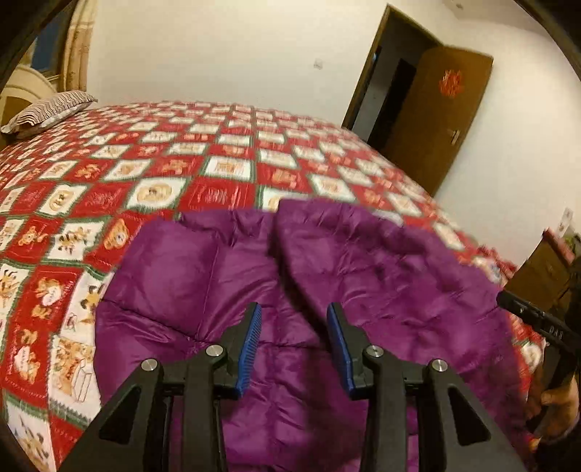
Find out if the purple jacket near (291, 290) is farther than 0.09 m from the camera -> Yes
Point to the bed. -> (182, 163)
